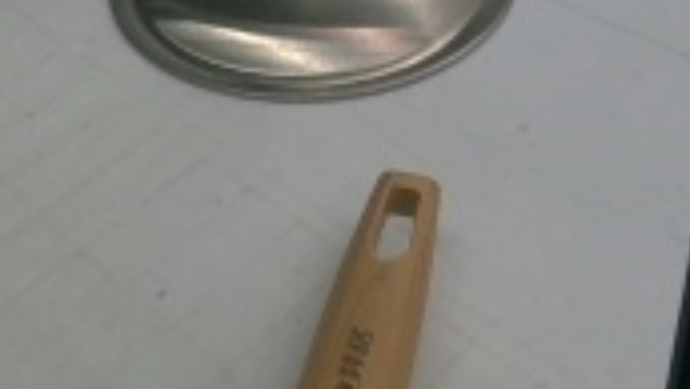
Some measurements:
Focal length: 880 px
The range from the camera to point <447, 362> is 0.214 meters.
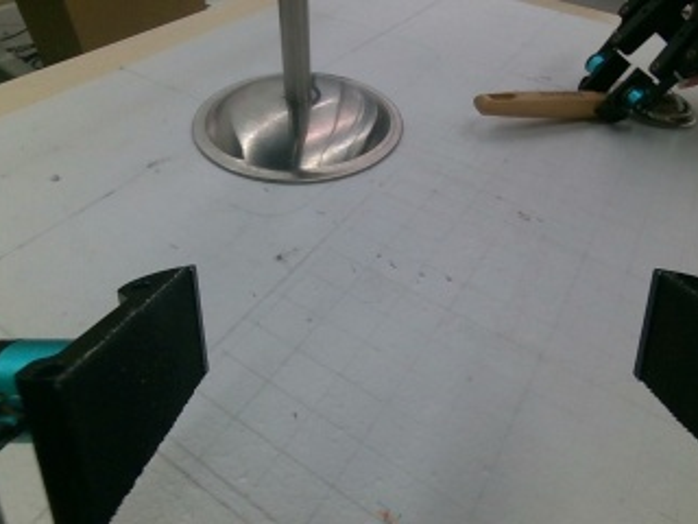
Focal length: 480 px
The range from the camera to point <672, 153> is 0.337 meters.
